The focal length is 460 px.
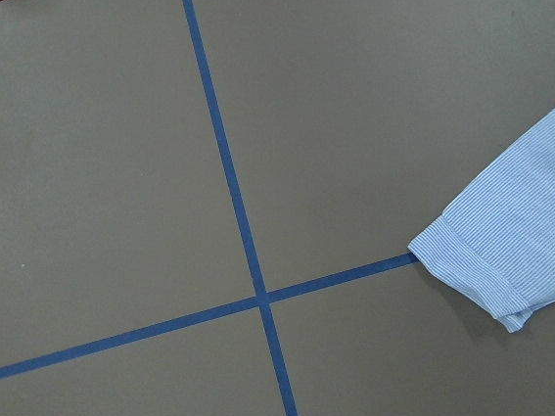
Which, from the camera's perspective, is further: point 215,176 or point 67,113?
point 67,113

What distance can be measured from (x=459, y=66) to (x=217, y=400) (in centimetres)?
39.5

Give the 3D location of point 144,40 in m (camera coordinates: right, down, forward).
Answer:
(-0.142, -0.179, 0.493)

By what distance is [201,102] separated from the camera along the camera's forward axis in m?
0.470

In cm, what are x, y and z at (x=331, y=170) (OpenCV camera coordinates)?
(5.2, -3.6, 44.2)

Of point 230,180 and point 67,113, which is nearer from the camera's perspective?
point 230,180

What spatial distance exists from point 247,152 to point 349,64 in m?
0.139

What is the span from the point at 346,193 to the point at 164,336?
215mm

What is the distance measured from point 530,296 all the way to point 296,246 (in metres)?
0.207

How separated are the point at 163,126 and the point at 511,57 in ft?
1.166

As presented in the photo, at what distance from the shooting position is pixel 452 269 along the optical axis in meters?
0.401

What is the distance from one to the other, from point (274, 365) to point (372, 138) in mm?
234

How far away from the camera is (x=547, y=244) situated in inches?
15.88

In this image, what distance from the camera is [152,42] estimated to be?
1.611 feet

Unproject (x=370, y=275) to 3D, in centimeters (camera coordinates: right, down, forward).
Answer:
(8.5, 6.2, 41.6)

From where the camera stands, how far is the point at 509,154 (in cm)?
42.9

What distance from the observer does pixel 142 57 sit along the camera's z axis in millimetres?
488

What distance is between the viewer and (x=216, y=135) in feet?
1.510

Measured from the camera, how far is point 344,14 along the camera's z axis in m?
0.481

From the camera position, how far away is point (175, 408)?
15.82 inches

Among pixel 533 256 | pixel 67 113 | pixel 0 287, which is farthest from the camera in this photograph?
pixel 67 113

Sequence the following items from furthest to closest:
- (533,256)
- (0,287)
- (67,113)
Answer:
(67,113)
(0,287)
(533,256)
